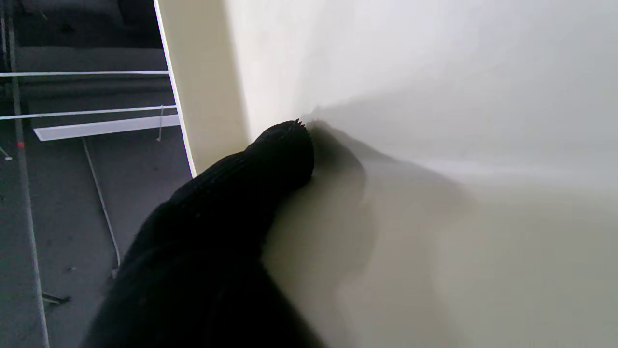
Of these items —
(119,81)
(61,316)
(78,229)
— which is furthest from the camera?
(119,81)

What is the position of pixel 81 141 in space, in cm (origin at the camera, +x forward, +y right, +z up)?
(231.9, -195.9, 31.6)

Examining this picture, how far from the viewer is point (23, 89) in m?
2.083

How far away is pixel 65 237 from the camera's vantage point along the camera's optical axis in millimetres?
2028

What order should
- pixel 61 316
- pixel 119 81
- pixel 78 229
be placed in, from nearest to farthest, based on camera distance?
pixel 61 316
pixel 78 229
pixel 119 81

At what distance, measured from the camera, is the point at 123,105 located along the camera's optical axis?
93.92 inches

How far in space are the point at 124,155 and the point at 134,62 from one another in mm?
856

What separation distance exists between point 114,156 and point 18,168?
0.644m

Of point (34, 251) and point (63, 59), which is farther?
point (63, 59)

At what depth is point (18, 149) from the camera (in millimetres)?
2059

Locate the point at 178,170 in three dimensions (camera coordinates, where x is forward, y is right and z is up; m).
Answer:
(2.687, -1.260, 0.074)

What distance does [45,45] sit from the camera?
95.30 inches

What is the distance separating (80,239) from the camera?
207.3cm

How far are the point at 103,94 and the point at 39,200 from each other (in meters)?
1.006

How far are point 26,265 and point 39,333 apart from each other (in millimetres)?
479

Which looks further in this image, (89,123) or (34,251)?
(89,123)

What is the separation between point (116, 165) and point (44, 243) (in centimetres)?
79.5

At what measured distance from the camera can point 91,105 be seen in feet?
7.474

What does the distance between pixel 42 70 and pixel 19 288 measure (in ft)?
5.562

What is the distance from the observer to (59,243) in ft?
6.552

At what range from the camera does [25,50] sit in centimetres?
213.5

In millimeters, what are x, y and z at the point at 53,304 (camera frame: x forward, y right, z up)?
(1855, -1778, -910)
